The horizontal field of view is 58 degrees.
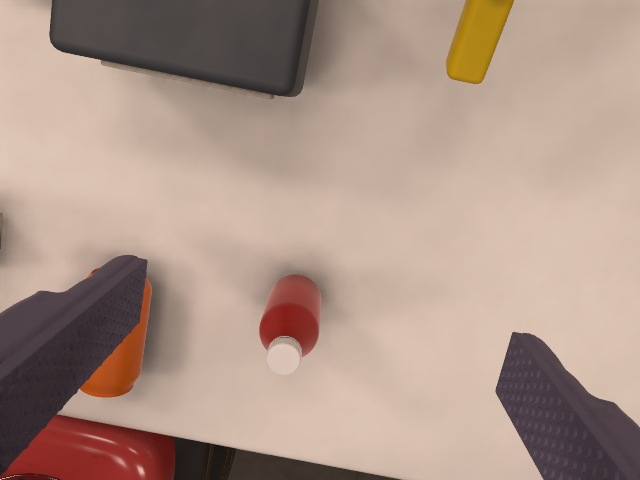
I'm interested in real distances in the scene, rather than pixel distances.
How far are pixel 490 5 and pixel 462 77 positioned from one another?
5.3 cm

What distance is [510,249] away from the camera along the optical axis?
592 millimetres

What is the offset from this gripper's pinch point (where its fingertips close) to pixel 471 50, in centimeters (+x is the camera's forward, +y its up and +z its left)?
(20.0, 16.3, -10.4)

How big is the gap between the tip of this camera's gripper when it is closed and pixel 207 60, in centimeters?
27.2

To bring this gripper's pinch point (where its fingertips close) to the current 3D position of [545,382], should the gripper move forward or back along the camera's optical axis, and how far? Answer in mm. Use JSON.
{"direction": "back", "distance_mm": 37}

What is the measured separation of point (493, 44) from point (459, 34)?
0.024 meters

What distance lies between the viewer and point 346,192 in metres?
0.583

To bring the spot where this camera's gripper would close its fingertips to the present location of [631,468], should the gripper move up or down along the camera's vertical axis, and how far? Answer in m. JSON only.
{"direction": "down", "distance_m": 0.020}

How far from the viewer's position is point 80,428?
0.660 meters

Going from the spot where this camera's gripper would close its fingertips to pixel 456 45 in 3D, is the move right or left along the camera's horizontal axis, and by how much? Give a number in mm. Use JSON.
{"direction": "right", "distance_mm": 94}

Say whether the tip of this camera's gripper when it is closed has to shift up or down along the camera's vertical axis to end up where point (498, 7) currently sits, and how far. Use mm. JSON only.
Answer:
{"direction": "up", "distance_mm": 184}

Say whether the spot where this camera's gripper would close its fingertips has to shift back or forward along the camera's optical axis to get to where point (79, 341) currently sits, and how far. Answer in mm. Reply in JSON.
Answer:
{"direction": "back", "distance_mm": 55}

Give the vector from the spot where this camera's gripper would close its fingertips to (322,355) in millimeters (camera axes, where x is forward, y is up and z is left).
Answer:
(418, -93, -1)

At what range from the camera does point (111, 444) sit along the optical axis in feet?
2.162

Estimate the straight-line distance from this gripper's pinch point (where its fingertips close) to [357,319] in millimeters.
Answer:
413

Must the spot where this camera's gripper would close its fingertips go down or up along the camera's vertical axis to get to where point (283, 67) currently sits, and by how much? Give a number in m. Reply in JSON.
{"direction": "up", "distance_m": 0.153}

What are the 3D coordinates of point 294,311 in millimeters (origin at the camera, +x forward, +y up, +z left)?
(506, -62, 22)

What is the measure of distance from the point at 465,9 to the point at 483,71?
4.5cm

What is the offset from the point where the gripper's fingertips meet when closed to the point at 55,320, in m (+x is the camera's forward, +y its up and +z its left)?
(-0.064, 0.011, 0.066)

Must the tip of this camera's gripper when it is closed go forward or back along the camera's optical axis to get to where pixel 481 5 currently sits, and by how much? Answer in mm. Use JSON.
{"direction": "forward", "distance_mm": 179}
